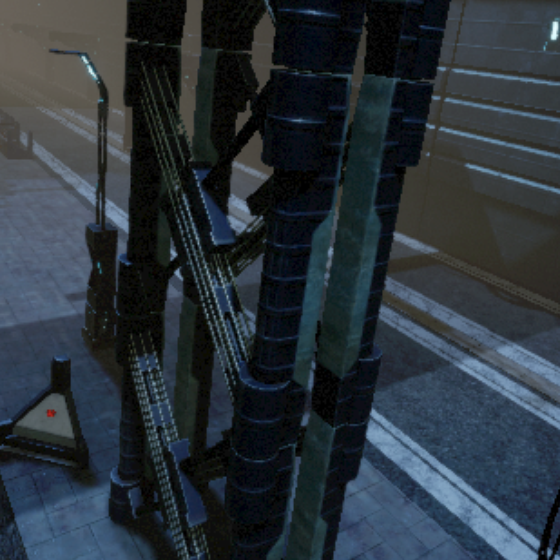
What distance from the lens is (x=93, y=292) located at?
11.1 metres

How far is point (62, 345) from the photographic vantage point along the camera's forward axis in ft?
38.0

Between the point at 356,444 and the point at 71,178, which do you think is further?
the point at 71,178

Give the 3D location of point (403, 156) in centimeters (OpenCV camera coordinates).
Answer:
(94, -96, 440)

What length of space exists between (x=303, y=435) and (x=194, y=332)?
79.8 inches

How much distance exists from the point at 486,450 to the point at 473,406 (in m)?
1.27

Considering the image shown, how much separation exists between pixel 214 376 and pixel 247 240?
555cm

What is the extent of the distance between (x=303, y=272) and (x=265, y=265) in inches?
11.3

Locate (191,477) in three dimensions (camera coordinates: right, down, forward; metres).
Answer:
(-0.93, 2.00, 6.20)

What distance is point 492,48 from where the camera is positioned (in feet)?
56.3

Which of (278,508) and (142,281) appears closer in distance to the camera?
(278,508)

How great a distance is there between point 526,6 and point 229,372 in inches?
628

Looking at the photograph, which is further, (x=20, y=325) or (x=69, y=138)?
(x=69, y=138)

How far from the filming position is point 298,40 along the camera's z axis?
138 inches

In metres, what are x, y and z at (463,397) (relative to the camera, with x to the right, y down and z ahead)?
(3.54, 2.23, 11.70)

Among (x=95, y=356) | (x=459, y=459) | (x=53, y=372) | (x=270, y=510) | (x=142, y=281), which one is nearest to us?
(x=270, y=510)

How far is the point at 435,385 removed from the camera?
11996 mm

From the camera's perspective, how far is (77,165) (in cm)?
2475

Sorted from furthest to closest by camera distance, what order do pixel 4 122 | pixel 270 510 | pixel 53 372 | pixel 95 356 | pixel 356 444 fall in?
pixel 4 122
pixel 95 356
pixel 53 372
pixel 356 444
pixel 270 510

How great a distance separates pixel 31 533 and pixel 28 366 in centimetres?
389

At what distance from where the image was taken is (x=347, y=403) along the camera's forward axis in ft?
17.2

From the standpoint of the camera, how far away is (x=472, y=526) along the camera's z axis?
28.5 ft

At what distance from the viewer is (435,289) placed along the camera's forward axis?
16.7 m
